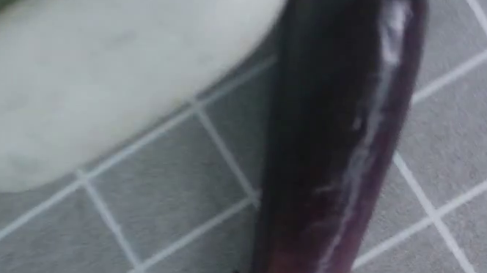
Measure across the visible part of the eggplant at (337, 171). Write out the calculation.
Real span ≈ 3.7 cm
Edge pixels: (265, 161), (384, 179)
Apparent span = √((384 - 265)² + (179 - 161)²) = 120 px
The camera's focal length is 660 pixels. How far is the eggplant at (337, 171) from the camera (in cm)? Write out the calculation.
Depth = focal length · real span / apparent span = 660 · 3.7 / 120 = 20.4 cm
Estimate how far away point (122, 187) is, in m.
0.24
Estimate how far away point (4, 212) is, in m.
0.25
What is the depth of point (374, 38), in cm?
19.6
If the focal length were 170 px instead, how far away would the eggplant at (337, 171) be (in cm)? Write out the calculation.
Depth = focal length · real span / apparent span = 170 · 3.7 / 120 = 5.2 cm
